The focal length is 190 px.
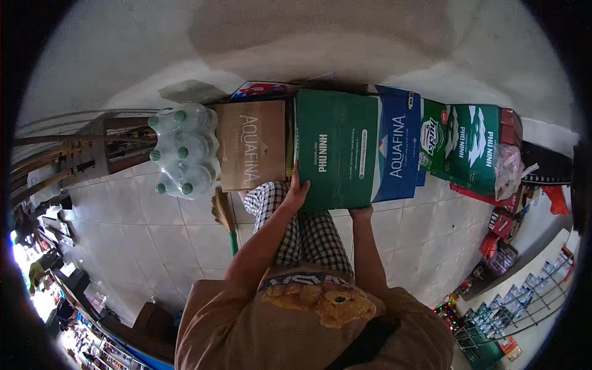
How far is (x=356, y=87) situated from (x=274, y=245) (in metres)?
0.577

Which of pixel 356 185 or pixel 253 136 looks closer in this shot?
pixel 356 185

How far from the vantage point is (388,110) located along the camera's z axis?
615mm

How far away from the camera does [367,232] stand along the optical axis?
536mm

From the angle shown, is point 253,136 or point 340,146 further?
point 253,136

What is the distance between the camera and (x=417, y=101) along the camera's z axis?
603 mm

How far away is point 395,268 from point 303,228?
1358 millimetres

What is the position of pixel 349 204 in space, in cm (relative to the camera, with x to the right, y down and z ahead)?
(16.8, 5.4, 60.8)

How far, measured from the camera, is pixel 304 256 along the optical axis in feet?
1.801

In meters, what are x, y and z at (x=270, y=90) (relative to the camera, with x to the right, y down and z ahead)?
(-0.101, -0.348, 0.607)

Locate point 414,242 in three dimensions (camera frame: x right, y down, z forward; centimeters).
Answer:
(99.6, 47.0, 136.0)

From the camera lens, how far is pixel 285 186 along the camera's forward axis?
2.023 feet

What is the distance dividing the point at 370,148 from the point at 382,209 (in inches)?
34.86

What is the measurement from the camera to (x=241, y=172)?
2.426 ft

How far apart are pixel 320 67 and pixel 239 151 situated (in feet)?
1.427

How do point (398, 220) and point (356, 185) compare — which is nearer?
point (356, 185)

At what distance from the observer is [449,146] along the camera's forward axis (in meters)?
0.720

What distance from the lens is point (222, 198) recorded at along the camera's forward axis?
1.080 metres

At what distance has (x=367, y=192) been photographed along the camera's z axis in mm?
595

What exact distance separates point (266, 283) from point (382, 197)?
1.978 feet

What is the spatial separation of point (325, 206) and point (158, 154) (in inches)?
20.84
